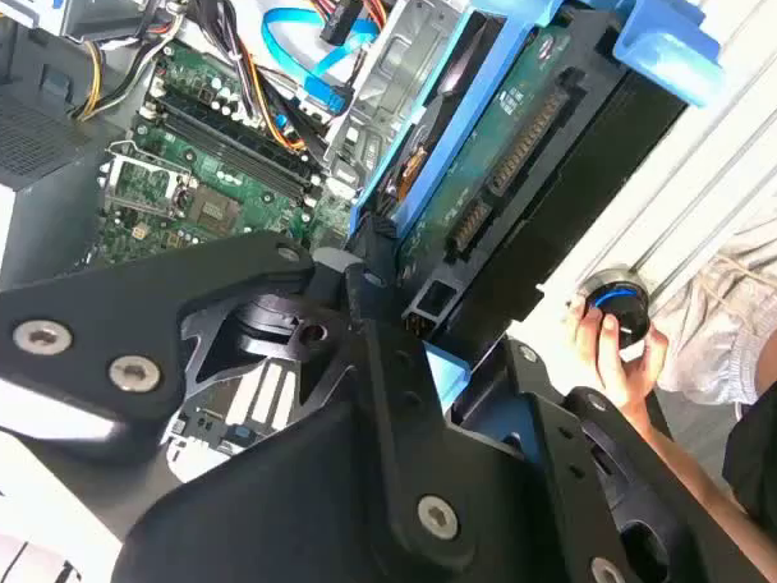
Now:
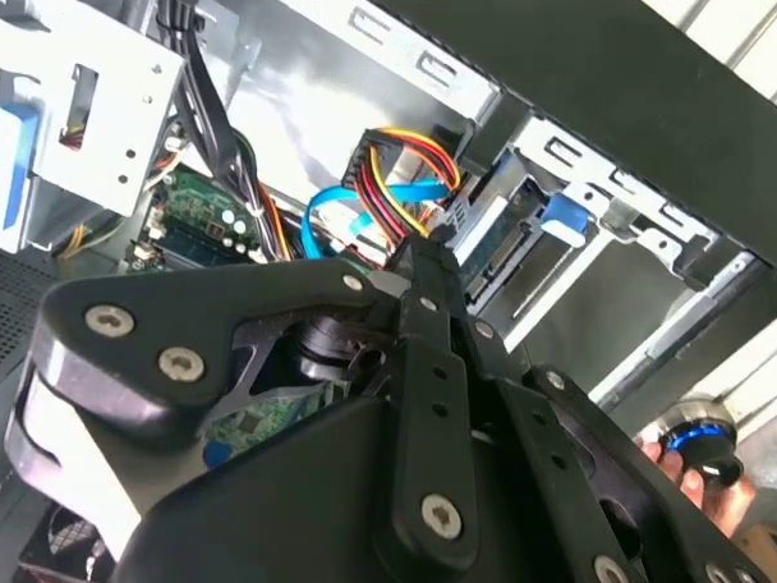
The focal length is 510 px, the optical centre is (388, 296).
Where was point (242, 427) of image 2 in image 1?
hidden
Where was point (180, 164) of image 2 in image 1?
[178, 36]
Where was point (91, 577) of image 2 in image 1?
hidden
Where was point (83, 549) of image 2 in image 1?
hidden
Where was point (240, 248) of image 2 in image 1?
[225, 111]
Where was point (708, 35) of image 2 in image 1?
out of view
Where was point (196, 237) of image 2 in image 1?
[189, 101]
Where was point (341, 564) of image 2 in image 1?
on the gripper
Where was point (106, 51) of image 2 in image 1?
out of view
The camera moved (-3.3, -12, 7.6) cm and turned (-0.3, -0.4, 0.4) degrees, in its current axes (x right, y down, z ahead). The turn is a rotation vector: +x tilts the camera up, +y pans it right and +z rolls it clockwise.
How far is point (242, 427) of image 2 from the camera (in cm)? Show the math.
Same point in image 1: hidden, so can't triangulate
Estimated depth ≈ 43.9 cm
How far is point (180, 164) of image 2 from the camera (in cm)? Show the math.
Same point in image 1: (178, 36)
Lens distortion: small
Corrected for the turn = (178, 36) rotated by (0.3, 0.4, -0.4) degrees = (180, 35)
Disparity in y = 35 - 164 = -129 px
Pixels from centre = 35 - 296 = -261 px
Depth = (focal length * move down - pixels from centre * move ahead) / disparity = (510 * (-12) - (-261) * 7.6) / (-129) = (-6120 - (-1983.6)) / (-129) = -4136.4 / (-129) = 32.1 cm
